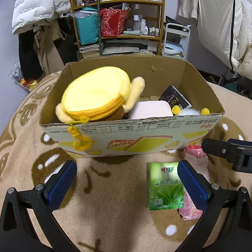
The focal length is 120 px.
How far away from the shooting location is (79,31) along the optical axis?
656mm

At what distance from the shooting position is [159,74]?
0.231m

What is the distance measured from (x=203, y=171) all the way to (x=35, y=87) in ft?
2.054

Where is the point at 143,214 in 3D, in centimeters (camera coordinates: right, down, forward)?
(2.8, 14.2, 15.2)

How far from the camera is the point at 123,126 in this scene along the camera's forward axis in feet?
0.404

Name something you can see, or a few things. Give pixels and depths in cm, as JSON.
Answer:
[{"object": "green tissue pack", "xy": [166, 186], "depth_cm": 15.0}, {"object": "yellow plush pouch", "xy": [96, 97], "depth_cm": 11.6}, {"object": "cardboard box", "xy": [129, 139], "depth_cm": 15.3}, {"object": "cluttered shelf", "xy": [119, 29], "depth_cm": 70.6}, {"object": "beige rug", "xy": [109, 213], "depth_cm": 15.3}]

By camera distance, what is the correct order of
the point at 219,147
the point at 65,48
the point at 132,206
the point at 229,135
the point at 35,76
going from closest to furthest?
the point at 219,147 → the point at 132,206 → the point at 229,135 → the point at 35,76 → the point at 65,48

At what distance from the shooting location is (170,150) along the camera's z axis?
0.706ft

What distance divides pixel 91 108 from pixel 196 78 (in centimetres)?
19.8

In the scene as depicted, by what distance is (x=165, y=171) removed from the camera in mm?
163

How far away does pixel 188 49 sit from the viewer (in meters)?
0.956

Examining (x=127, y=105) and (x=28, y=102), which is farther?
(x=28, y=102)

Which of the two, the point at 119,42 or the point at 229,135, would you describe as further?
the point at 119,42

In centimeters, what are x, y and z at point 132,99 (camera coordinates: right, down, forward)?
(0.7, -3.0, 13.2)

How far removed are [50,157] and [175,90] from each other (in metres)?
0.291

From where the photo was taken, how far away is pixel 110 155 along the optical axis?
202 millimetres

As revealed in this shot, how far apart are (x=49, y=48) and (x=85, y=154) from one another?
3.356 ft

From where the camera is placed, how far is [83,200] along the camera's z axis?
0.536ft
